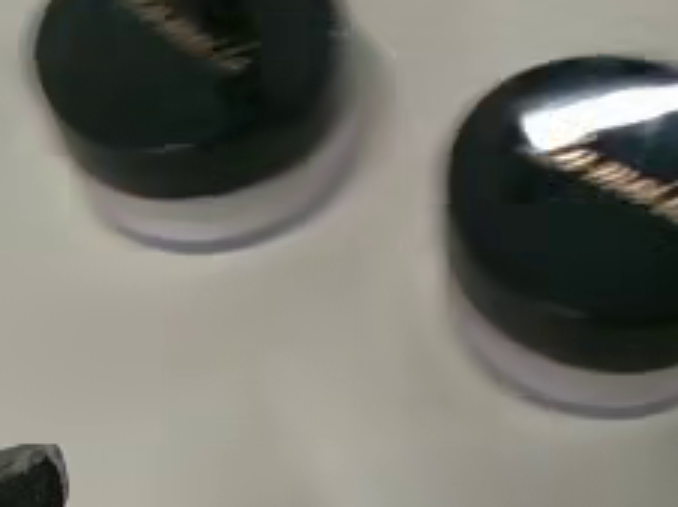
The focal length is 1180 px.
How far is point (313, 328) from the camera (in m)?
0.188
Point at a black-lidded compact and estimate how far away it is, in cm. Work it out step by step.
Position in the image: (619, 184)
Endpoints: (622, 58), (622, 415)
Size in the image = 415 - 58 = 357 px
Physical size ≈ 5.5 cm
Distance = focal length · physical size / size in the image = 1180 · 5.5 / 357 = 18.2 cm
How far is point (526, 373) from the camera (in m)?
0.173
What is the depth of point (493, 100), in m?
0.179
